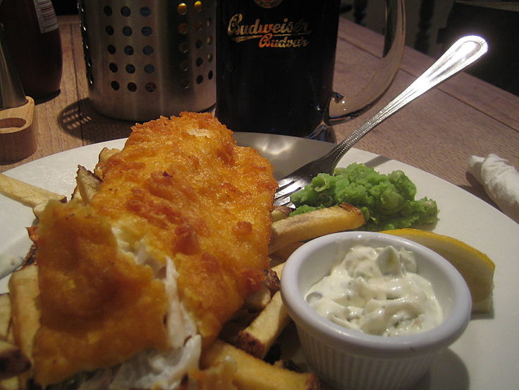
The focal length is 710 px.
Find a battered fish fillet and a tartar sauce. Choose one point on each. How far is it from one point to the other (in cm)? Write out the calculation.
Battered fish fillet: pixel (154, 251), depth ≈ 27.4 cm
Tartar sauce: pixel (376, 293), depth ≈ 28.8 cm
Difference in the image plane ≈ 9.1 cm
Depth difference = 28.8 - 27.4 = 1.4 cm
Straight-line distance = √(difference in the image plane² + depth difference²) = √(9.1² + 1.4²) = 9.2 cm
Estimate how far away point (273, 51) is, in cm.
40.8
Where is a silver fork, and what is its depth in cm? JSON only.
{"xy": [405, 97], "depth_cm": 42.9}
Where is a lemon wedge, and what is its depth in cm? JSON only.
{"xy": [461, 261], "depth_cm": 32.1}
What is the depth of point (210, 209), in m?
0.31
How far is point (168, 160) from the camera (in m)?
0.33
